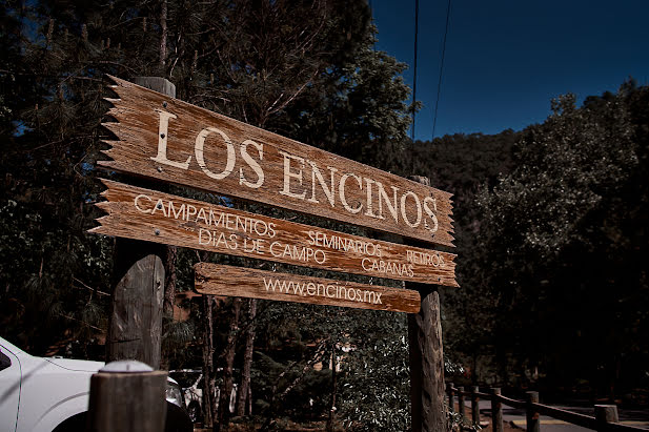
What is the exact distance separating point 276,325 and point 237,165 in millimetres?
9115

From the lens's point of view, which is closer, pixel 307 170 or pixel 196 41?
pixel 307 170

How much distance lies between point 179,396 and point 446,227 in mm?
3530

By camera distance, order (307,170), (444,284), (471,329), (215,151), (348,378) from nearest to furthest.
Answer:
1. (215,151)
2. (307,170)
3. (444,284)
4. (348,378)
5. (471,329)

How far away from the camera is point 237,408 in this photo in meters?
13.5

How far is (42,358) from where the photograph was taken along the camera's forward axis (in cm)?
436

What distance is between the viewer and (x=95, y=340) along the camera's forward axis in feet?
37.6

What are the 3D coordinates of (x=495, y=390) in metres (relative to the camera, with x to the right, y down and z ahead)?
(3.12, 3.18, 8.90)

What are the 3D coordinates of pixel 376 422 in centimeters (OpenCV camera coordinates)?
(78, 310, 735)

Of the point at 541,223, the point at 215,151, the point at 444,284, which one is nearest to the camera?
the point at 215,151

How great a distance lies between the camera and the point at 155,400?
1.69 meters

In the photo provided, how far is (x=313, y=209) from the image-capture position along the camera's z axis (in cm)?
393

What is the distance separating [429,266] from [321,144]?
14374 millimetres

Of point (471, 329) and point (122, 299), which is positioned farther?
point (471, 329)

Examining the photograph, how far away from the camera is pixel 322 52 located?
1568cm

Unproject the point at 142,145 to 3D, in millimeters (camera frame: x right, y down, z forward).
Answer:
(-1101, -426, 2953)

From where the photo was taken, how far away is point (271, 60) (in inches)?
548

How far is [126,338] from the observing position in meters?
2.71

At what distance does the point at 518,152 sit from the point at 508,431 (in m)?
21.1

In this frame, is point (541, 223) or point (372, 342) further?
point (541, 223)

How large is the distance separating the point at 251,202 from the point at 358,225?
1112 millimetres

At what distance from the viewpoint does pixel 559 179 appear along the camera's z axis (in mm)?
24688

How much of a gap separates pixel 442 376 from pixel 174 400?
2836 mm
